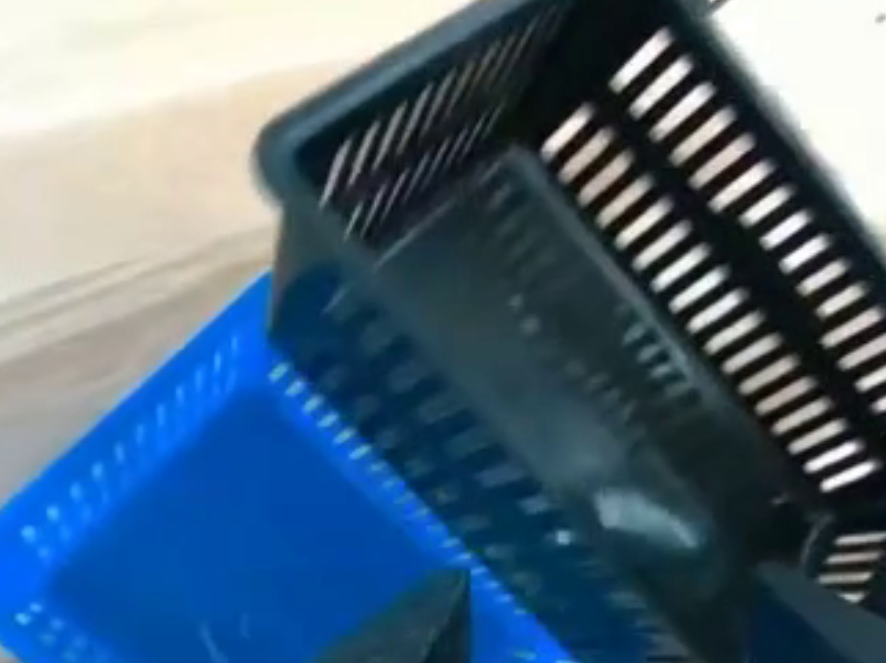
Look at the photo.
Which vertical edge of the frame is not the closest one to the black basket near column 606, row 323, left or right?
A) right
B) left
B)

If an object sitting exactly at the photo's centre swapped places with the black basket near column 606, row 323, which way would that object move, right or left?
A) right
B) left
A)

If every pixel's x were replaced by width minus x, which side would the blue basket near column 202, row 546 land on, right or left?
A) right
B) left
A)

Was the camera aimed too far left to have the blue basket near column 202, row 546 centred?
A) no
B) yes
A)

